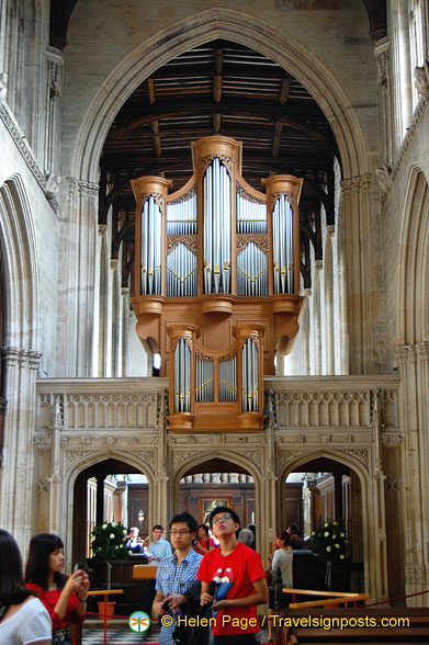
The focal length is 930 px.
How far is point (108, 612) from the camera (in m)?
13.461
